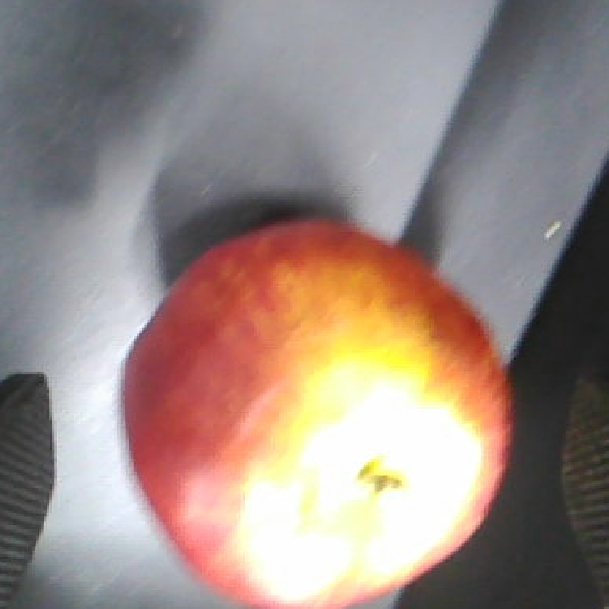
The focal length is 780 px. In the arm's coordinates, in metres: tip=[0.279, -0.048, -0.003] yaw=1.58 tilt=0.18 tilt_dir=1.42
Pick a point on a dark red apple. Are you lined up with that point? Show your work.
Dark red apple: pixel (319, 417)
Going straight down, the gripper lands at: (291, 351)
Offset right in the picture ≈ 0.005 m
Offset up in the picture ≈ -0.009 m
Picture right, in the arm's axes = (cos(yaw), sin(yaw)) = (cos(1.58), sin(1.58)) = (-0.009, 1.000)
Picture up, in the arm's axes = (-sin(yaw), cos(yaw)) = (-1.000, -0.009)
Move = offset right × picture right + offset up × picture up = 0.005 × (-0.009, 1.000) + (-0.009) × (-1.000, -0.009) = (0.009, 0.005) m
New position = tip + move = (0.279, -0.048) + (0.009, 0.005) = (0.288, -0.043) m
Distance to move = √(0.009² + 0.005²) = 0.010 m
Lined up (within 0.02 m)? 0.010 < 0.02, so yes
